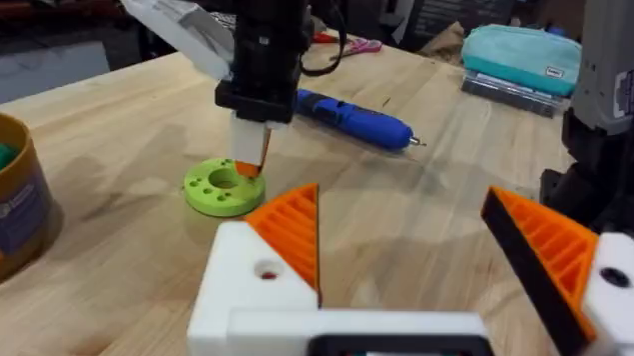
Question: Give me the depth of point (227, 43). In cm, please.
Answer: Point (227, 43) sits about 32.3 cm away.

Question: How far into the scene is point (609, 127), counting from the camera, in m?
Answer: It's about 0.341 m away.

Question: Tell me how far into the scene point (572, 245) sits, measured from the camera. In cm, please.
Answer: Approximately 15.7 cm.

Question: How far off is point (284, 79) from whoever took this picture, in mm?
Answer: Its depth is about 304 mm.

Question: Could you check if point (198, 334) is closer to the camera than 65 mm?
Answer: No.

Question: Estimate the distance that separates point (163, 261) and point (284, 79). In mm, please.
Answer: It comes to 198 mm.

